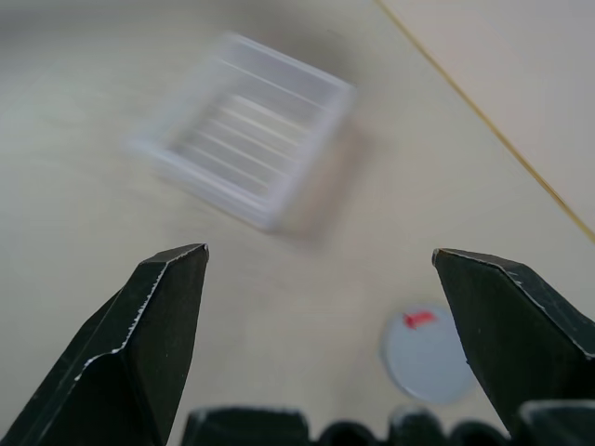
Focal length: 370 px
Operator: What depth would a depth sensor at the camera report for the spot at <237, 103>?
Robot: around 26.9 cm
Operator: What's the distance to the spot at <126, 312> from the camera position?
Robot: around 6.4 cm
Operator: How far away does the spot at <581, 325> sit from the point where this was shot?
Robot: around 6.1 cm
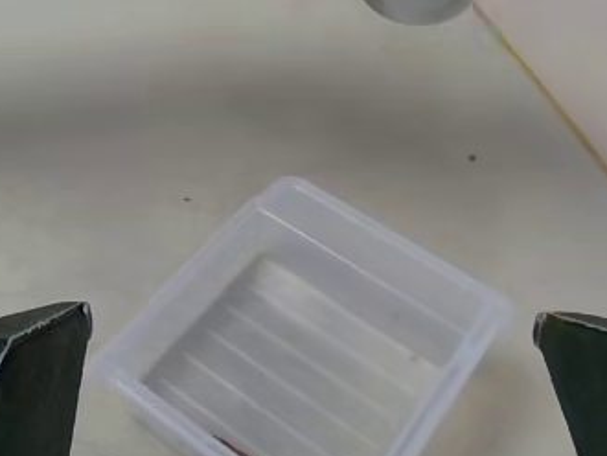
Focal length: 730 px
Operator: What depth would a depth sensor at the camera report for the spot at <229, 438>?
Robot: around 25.2 cm
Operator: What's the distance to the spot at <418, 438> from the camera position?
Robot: around 24.7 cm
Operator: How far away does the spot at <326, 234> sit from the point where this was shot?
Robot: around 30.1 cm
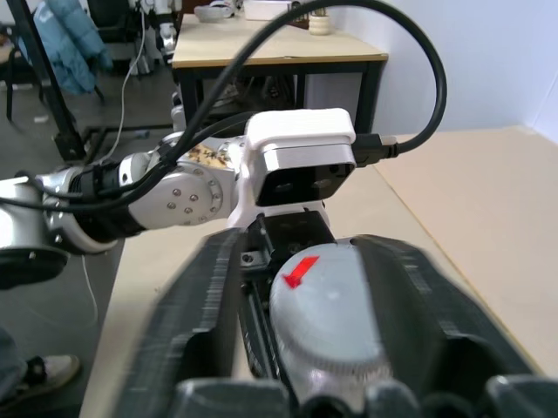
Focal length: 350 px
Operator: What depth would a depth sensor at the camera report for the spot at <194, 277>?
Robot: around 6.8 cm
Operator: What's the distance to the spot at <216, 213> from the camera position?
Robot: around 24.3 cm
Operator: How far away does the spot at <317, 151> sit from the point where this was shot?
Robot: around 14.4 cm
